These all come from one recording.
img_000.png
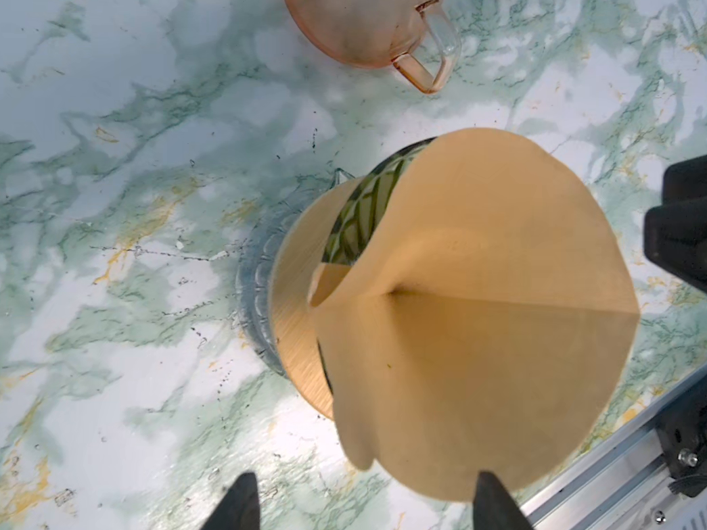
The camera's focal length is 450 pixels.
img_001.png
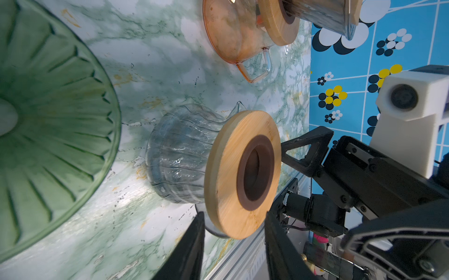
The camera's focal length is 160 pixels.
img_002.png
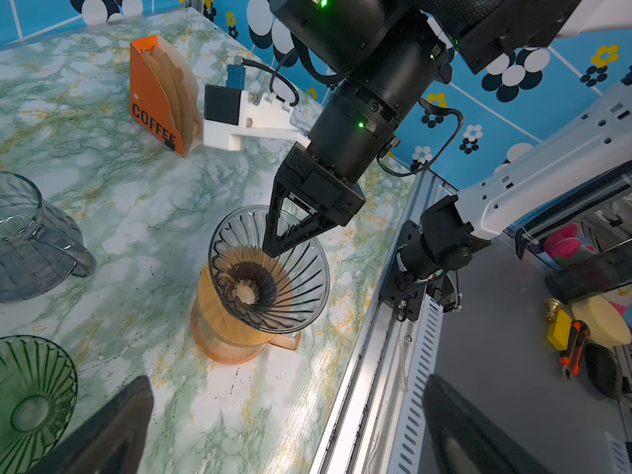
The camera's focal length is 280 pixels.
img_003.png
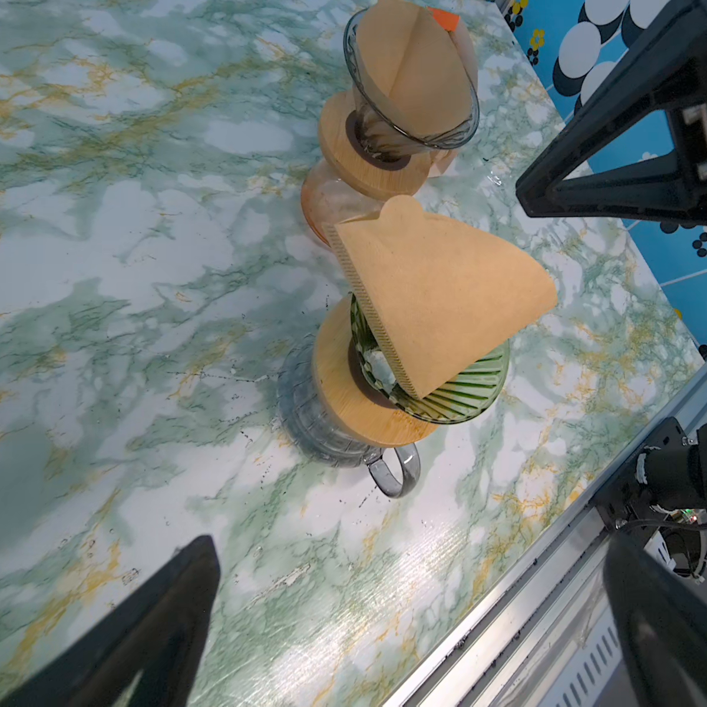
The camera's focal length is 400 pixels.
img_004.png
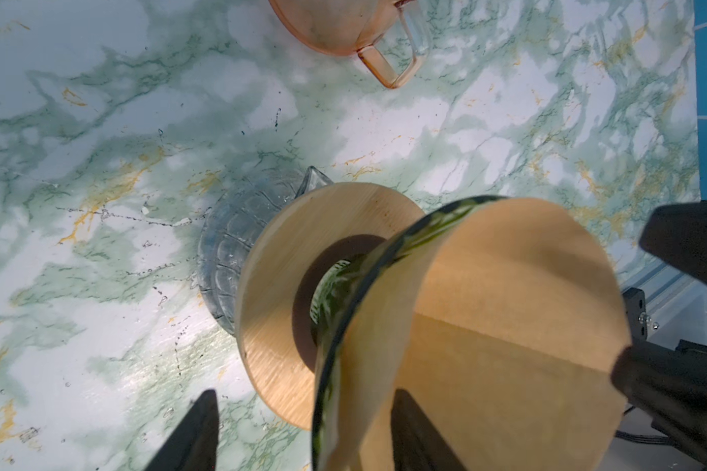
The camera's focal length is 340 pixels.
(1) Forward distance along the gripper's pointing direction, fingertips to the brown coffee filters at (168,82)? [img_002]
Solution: approximately 393 millimeters
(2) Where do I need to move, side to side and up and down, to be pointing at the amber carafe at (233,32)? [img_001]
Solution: 1 millimeter right / 101 millimeters up
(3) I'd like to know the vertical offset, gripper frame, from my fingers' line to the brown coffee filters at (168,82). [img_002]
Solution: 86 millimeters up
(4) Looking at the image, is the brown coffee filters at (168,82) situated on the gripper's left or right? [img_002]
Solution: left
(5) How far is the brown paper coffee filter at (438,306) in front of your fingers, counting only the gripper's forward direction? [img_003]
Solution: approximately 102 millimeters
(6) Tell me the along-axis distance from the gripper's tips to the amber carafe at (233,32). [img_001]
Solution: approximately 165 millimeters
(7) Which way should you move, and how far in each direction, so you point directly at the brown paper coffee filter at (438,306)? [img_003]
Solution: 15 millimeters right / 16 millimeters up
